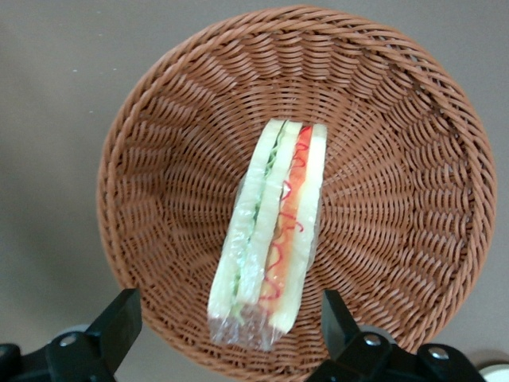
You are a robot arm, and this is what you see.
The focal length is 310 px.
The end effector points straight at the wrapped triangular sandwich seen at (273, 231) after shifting 2.2cm right and 2.6cm up.
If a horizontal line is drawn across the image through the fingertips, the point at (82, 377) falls below it.
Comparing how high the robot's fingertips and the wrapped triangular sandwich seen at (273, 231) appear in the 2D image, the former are lower.
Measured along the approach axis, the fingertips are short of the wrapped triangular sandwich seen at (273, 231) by 2.9cm.
